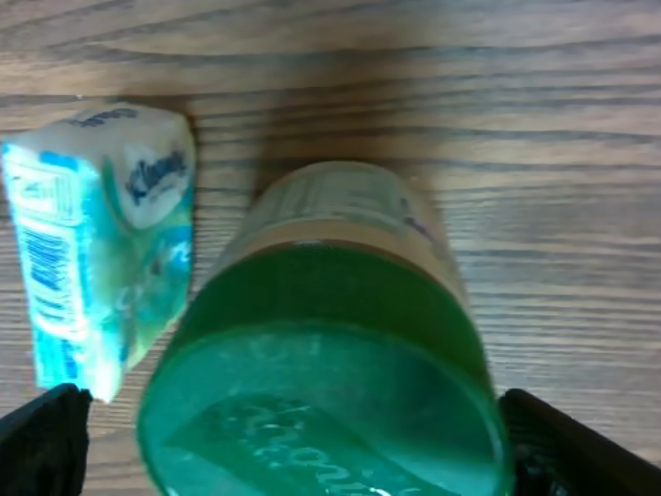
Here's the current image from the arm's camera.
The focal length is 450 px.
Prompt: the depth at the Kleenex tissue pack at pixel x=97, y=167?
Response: 10 centimeters.

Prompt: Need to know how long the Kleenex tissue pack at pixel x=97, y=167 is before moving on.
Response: 7 centimeters.

